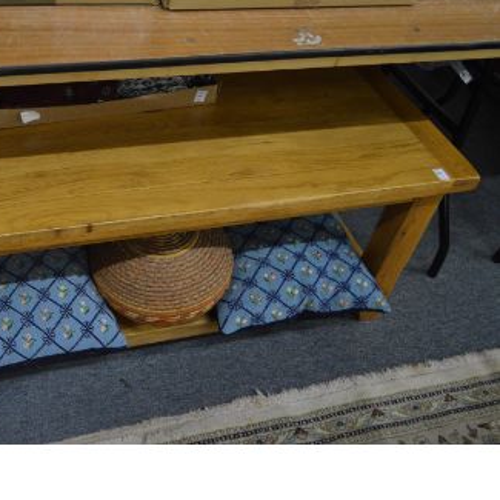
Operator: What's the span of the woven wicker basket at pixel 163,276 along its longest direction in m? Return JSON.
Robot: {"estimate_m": 0.29}
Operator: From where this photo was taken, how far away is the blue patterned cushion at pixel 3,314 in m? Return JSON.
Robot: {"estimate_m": 2.14}
